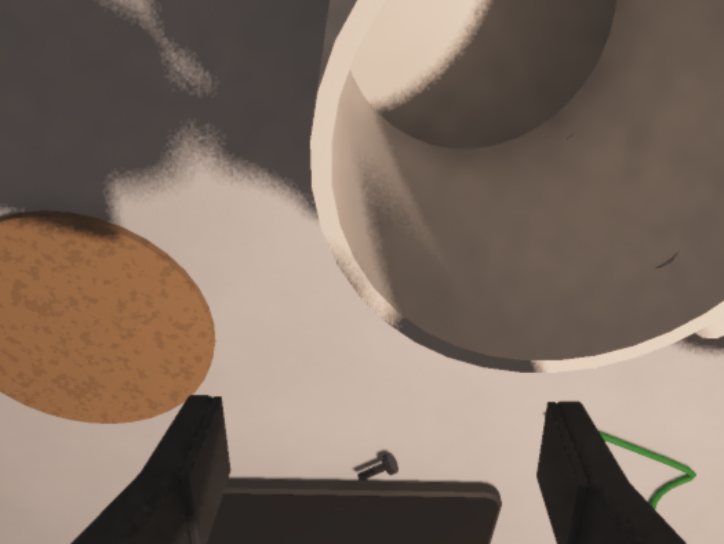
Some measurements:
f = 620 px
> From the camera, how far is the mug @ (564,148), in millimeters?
Roughly 174 millimeters.
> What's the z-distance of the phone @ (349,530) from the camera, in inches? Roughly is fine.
Roughly 12 inches.
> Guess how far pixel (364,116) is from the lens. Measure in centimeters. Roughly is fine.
Roughly 17 centimeters.
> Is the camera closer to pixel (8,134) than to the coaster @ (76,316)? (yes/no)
Yes.
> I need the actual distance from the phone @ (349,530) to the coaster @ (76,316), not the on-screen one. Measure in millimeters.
Roughly 165 millimeters.
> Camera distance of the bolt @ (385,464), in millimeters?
Roughly 275 millimeters.
